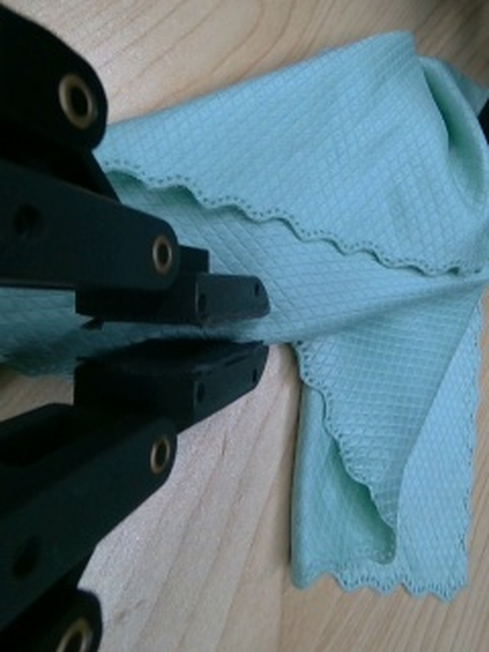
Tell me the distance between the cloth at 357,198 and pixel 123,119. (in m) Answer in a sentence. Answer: I get 0.066 m.
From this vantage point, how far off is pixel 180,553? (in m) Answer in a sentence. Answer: That's 0.110 m.
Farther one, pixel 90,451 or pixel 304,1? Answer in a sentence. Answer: Pixel 304,1 lies farther out.
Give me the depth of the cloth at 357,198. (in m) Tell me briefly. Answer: Looks like 0.123 m.
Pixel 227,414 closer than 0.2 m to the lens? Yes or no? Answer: Yes
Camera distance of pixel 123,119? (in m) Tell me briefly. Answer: Roughly 0.094 m.
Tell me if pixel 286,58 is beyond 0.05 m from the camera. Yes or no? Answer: Yes
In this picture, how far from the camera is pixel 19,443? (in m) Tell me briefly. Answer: About 0.063 m from the camera.
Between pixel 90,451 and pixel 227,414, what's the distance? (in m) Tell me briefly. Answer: Roughly 0.061 m in a straight line.
